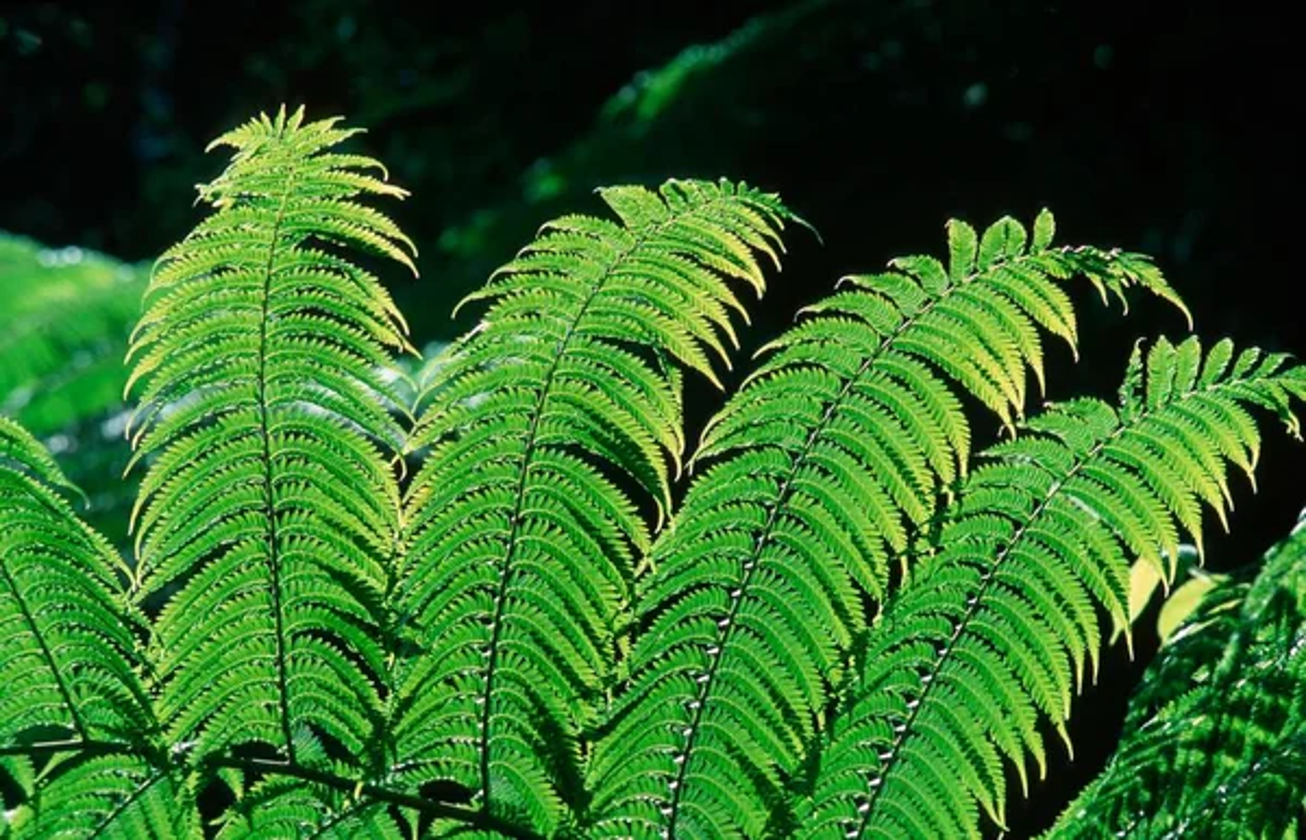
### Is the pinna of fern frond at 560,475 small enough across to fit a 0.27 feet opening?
no

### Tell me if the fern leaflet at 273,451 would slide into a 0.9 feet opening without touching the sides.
yes

